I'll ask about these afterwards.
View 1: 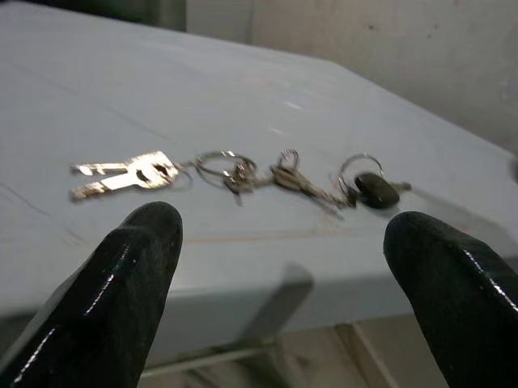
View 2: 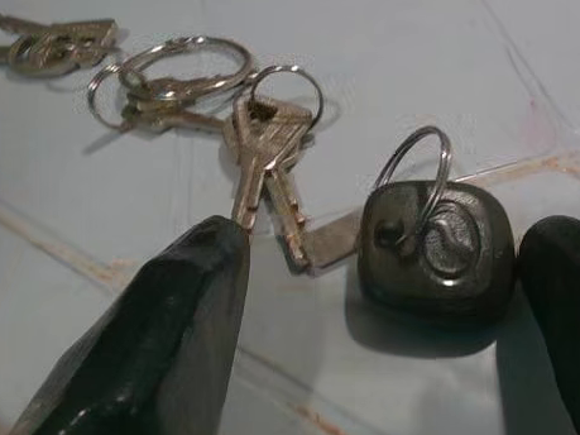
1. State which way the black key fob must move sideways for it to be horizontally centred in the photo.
left
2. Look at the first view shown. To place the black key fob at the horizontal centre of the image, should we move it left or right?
left
